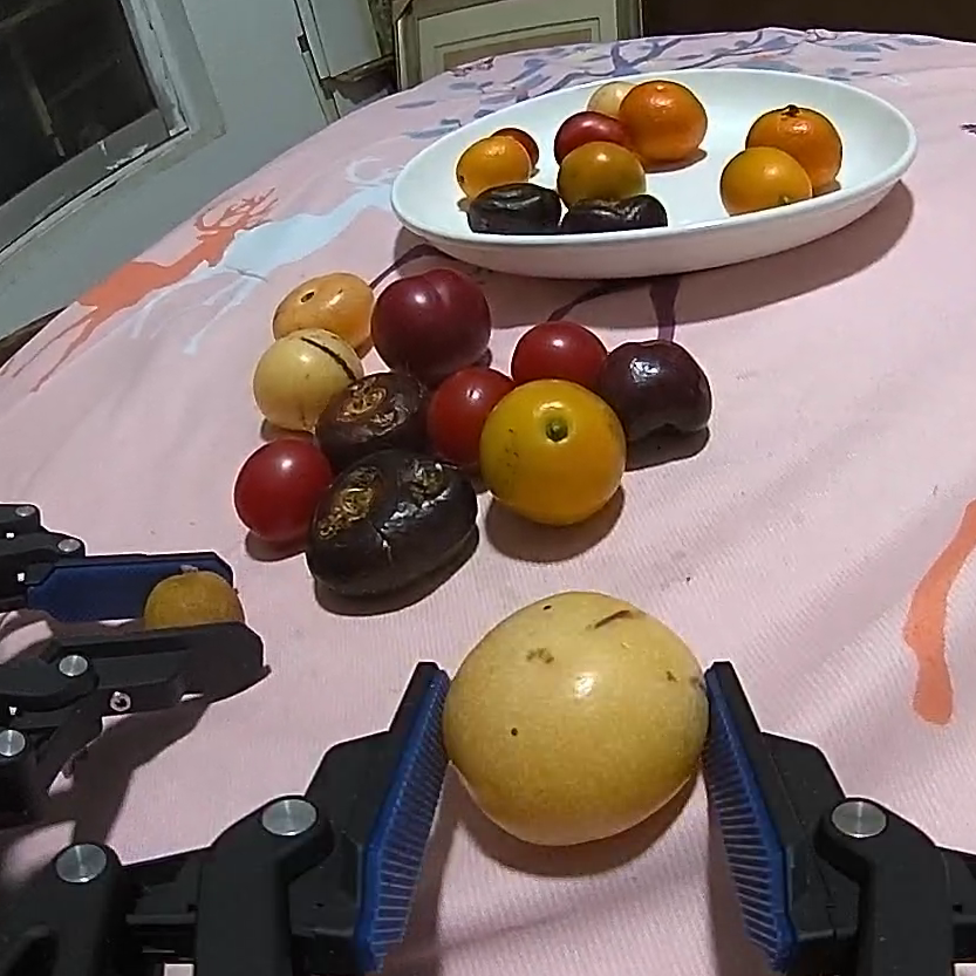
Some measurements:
width of the pale yellow fruit at x=575, y=714 ... 4.0cm.
farther target (the orange fruit at x=804, y=131, the red tomato at x=465, y=396) ... The orange fruit.
farther target (the white plate, the pale yellow fruit at x=575, y=714) ... The white plate.
